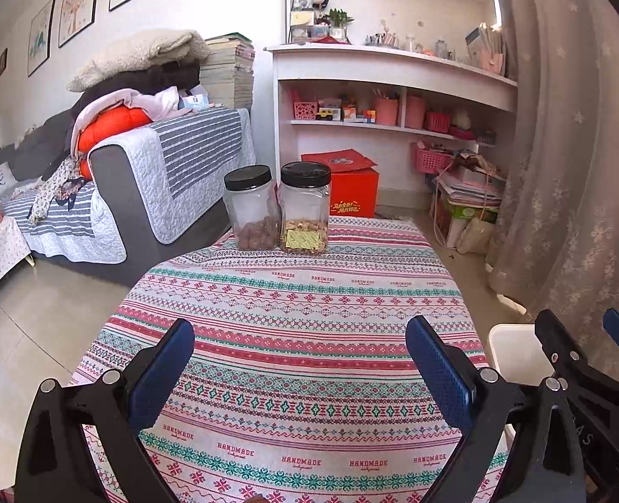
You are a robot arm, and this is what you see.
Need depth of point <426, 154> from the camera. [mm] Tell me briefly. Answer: Point <426, 154> is at a depth of 1051 mm.
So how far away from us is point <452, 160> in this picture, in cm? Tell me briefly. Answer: Seen from the camera, point <452, 160> lies at a depth of 94.6 cm.
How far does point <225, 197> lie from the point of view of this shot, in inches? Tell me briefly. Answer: Seen from the camera, point <225, 197> lies at a depth of 19.0 in.
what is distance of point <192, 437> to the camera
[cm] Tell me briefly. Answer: Along the camera's viewing axis, point <192, 437> is 22.3 cm out.
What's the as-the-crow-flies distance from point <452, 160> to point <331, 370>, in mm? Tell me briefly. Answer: As the crow flies, point <452, 160> to point <331, 370> is 1008 mm.
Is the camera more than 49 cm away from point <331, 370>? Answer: No.
